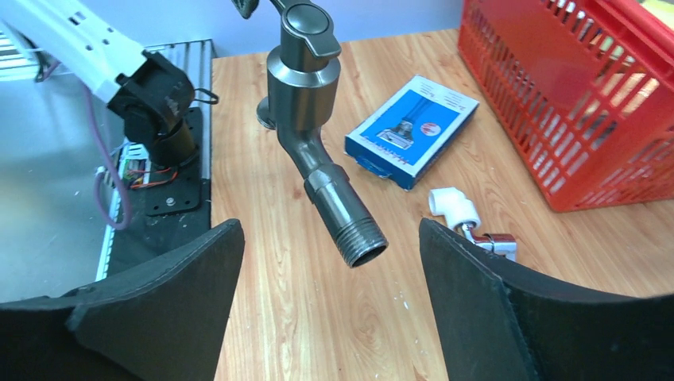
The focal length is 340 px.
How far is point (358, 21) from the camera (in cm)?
70.9
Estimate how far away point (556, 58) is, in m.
0.378
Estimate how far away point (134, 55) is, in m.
0.374
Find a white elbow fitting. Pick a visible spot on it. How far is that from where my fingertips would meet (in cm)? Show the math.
Where the fingertips would meet: at (319, 229), depth ≈ 14.9 cm
White elbow fitting: at (450, 204), depth ≈ 41.3 cm
Forward = object depth - fingertip depth = 41.3 - 14.9 = 26.4 cm
Right of the fingertips ≈ 14.7 cm
Down from the fingertips ≈ 0.1 cm
Distance = √(forward² + right² + down²) = √(26.4² + 14.7² + 0.1²) = 30.2 cm
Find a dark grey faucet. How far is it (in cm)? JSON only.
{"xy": [303, 63], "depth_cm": 14.3}
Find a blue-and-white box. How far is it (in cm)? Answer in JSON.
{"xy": [400, 139], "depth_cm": 48.0}
